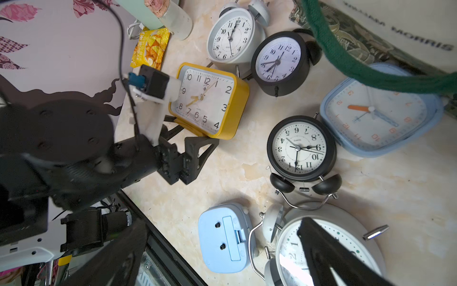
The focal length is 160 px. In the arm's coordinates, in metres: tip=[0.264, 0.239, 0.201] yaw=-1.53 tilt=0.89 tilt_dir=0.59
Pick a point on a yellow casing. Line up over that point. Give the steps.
Yellow casing: pixel (240, 91)
Where the gripper would land: (289, 200)
Gap right in the image ~ -0.048 m
Gap up in the image ~ 0.158 m
Image right, in the arm's axes = (cos(yaw), sin(yaw)) = (cos(-1.53), sin(-1.53)) = (0.041, -0.999)
Image up, in the arm's axes = (-sin(yaw), cos(yaw)) = (0.999, 0.041)
Move = gap right * image right + gap up * image up = -0.048 * (0.041, -0.999) + 0.158 * (0.999, 0.041) = (0.156, 0.054) m
Target = tip + move = (0.264, 0.239) + (0.156, 0.054) = (0.420, 0.293) m
Length of the move = sqrt(0.156**2 + 0.054**2) = 0.165 m
Lined up already (within 0.02 m)? 0.165 >= 0.02, so no
